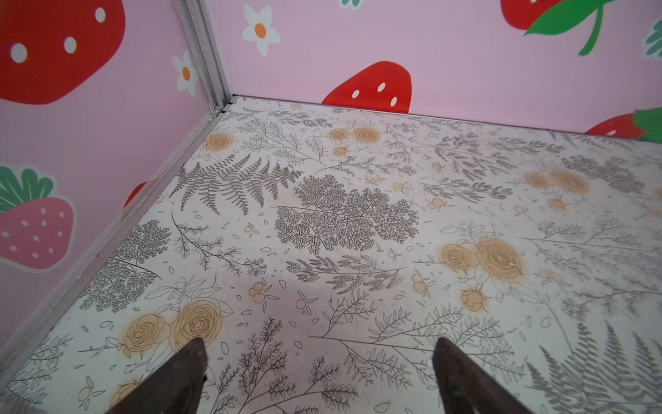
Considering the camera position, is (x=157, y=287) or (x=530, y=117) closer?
(x=157, y=287)

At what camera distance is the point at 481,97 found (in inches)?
14.78

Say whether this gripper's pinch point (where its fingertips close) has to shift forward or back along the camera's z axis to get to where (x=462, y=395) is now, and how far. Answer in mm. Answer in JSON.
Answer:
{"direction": "back", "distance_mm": 20}

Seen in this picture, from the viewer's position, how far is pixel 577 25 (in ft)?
0.981

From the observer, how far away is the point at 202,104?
0.428 meters

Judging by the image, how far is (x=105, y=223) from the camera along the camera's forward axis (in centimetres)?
28.9

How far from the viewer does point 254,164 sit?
1.009 ft

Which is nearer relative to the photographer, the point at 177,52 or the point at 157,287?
the point at 157,287

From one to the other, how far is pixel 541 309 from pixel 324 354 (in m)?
0.188

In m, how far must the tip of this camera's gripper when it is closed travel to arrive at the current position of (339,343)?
0.098

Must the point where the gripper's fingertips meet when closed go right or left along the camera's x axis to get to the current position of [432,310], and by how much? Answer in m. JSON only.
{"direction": "right", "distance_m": 0.095}

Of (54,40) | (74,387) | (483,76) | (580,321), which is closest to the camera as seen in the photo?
(74,387)

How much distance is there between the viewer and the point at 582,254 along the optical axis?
23.0 centimetres

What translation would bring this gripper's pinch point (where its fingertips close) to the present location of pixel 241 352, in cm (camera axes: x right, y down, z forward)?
(-6.1, 4.6, 8.4)

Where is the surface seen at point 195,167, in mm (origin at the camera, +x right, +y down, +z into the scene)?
(-165, -60, 303)

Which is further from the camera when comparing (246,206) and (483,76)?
(483,76)

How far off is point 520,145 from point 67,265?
59.2 centimetres

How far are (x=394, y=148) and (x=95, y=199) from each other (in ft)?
1.248

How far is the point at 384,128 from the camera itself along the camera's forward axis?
14.08 inches

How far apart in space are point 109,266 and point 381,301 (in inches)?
10.07

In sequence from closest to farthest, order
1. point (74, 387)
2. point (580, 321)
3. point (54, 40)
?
point (74, 387) → point (580, 321) → point (54, 40)

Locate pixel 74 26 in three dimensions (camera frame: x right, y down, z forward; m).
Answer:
(-0.247, -0.179, 0.232)

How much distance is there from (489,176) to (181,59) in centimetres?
48.2

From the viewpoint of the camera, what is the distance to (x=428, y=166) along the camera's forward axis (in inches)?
12.05

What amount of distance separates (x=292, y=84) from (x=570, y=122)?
455mm

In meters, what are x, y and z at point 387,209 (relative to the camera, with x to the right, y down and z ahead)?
(0.073, -0.008, 0.263)

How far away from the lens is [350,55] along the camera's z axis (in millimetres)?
373
